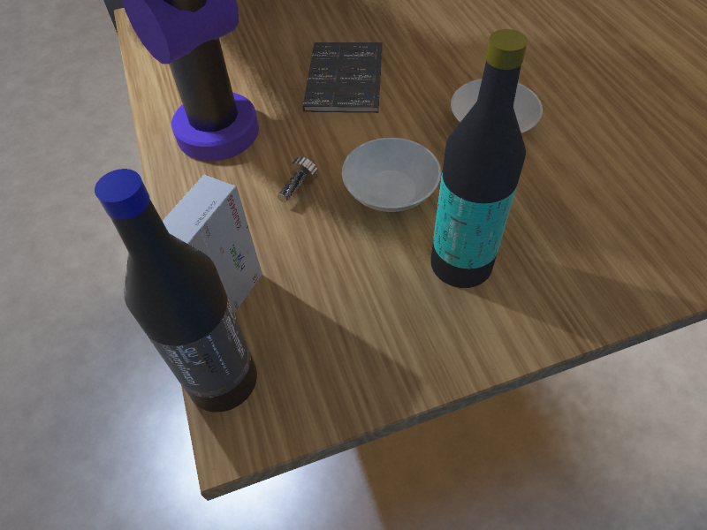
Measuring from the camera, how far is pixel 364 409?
580 millimetres

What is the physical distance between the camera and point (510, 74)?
45.2 cm

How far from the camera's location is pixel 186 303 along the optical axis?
16.93 inches

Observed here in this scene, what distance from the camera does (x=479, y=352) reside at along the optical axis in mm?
614

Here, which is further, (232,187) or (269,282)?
(269,282)

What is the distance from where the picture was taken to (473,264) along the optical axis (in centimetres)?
62.5

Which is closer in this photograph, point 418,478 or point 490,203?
point 490,203

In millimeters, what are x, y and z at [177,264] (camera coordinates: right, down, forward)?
(-132, 0, 417)

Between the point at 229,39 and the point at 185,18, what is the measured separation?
36.5cm

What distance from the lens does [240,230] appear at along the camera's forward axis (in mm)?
597

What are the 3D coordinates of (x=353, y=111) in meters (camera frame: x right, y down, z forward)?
(0.001, -0.237, 0.858)

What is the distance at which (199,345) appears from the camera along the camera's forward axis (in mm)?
471

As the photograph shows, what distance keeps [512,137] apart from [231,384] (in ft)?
1.163

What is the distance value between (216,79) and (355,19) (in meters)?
0.387

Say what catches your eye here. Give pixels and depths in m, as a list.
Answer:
- bolt [300,176]: 0.748 m

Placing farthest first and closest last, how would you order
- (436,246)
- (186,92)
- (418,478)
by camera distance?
1. (418,478)
2. (186,92)
3. (436,246)

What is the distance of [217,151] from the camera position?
78.8 centimetres

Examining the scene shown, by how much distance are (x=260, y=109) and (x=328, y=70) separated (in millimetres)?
134
